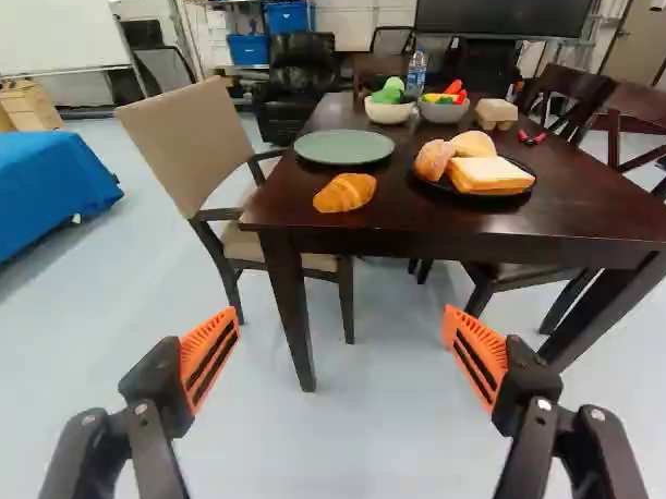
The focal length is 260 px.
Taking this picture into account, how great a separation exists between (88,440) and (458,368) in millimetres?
1079

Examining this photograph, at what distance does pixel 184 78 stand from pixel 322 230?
8.763 feet

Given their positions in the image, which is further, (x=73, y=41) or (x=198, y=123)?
(x=73, y=41)

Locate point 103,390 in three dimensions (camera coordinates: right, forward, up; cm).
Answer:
(-84.6, 94.2, -52.0)

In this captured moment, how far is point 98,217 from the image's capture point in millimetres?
1900

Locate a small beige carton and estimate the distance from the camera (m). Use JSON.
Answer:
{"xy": [496, 114], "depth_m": 0.786}

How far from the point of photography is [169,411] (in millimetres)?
111

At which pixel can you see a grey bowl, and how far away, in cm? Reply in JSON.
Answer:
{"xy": [443, 114], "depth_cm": 83.3}

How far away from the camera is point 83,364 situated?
3.364 ft

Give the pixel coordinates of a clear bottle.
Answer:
(415,75)

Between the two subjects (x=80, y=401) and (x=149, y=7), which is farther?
(x=149, y=7)

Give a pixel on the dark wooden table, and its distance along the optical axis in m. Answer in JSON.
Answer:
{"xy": [461, 233], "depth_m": 0.408}

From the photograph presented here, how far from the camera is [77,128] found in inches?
150.44

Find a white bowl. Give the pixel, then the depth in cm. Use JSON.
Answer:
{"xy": [388, 114], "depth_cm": 84.6}

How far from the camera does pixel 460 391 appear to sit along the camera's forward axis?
874 millimetres

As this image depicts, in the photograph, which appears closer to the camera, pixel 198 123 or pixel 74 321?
pixel 198 123

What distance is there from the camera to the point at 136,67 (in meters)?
3.616

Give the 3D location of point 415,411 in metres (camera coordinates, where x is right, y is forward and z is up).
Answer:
(0.277, 0.835, -0.540)

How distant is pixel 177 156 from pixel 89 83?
5.184m

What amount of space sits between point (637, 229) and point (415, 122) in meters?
0.674

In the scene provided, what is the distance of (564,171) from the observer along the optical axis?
57.2 cm

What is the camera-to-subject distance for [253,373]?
0.962 metres

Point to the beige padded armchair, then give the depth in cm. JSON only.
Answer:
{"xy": [182, 135], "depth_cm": 69.8}
